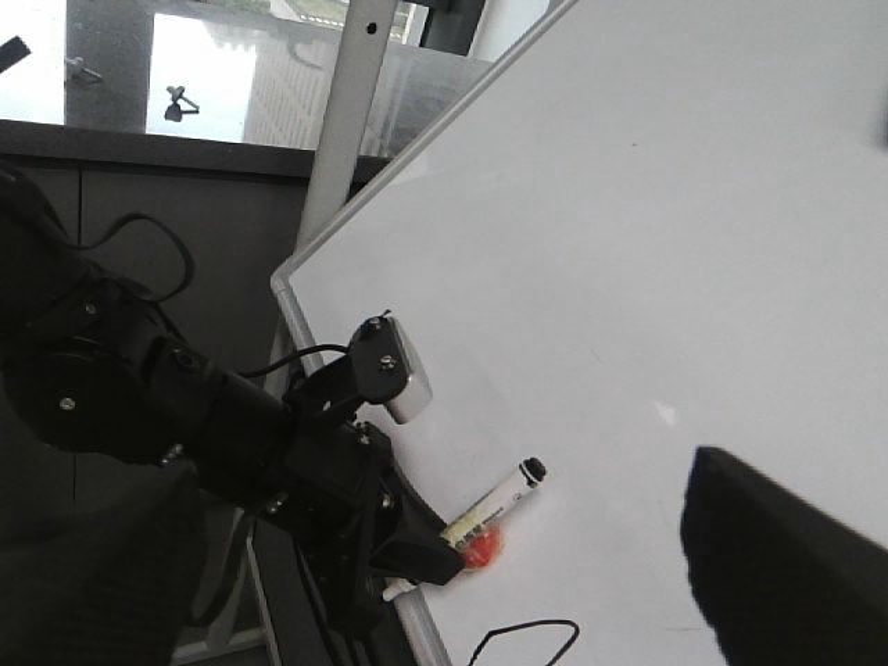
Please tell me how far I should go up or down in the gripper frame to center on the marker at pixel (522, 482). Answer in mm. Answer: down by 169 mm
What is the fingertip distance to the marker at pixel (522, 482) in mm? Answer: 310 mm
